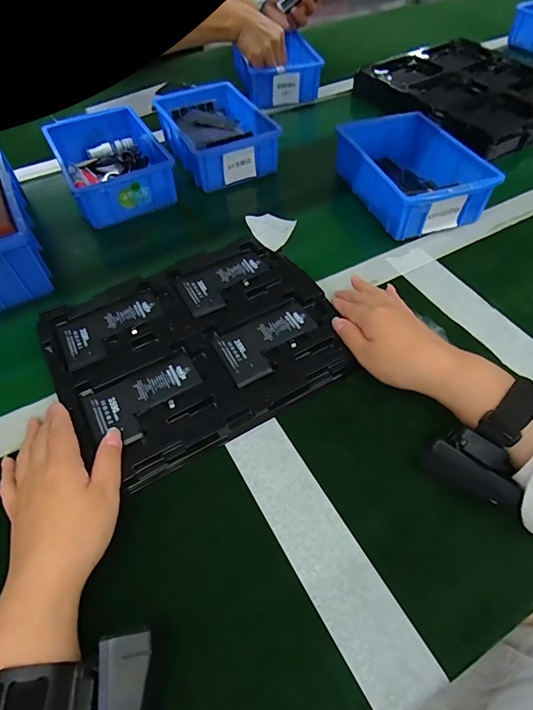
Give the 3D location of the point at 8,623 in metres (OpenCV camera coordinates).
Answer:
(-0.149, 0.155, 0.232)

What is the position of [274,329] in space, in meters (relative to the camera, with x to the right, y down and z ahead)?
(0.008, -0.026, 0.402)

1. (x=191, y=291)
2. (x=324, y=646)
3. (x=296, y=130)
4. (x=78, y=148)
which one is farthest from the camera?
(x=296, y=130)

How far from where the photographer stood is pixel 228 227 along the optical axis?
2.040 ft

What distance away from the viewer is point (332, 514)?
0.31m

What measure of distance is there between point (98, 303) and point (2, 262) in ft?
0.34

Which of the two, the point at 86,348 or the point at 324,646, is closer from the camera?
the point at 324,646

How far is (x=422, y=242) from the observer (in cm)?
49.5

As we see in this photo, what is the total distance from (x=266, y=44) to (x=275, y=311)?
0.54 m

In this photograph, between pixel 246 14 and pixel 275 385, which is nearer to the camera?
pixel 275 385

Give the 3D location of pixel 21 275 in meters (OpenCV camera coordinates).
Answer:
(-0.267, -0.087, 0.437)

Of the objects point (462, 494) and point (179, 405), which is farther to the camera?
point (179, 405)

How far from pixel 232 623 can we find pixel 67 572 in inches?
4.45

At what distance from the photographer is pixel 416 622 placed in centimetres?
27.2

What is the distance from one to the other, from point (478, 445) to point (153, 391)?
0.886ft

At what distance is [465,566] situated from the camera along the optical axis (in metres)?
0.29

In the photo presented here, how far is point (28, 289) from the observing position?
45.0cm

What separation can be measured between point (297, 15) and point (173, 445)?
836mm

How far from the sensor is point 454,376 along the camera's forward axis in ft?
1.01

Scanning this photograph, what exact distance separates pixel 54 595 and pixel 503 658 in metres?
0.30

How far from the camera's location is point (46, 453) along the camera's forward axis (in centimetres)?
30.8

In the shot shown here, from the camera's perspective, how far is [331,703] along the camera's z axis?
0.25 metres

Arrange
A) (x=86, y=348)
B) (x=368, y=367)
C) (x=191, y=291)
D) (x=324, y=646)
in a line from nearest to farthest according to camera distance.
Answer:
1. (x=324, y=646)
2. (x=368, y=367)
3. (x=86, y=348)
4. (x=191, y=291)
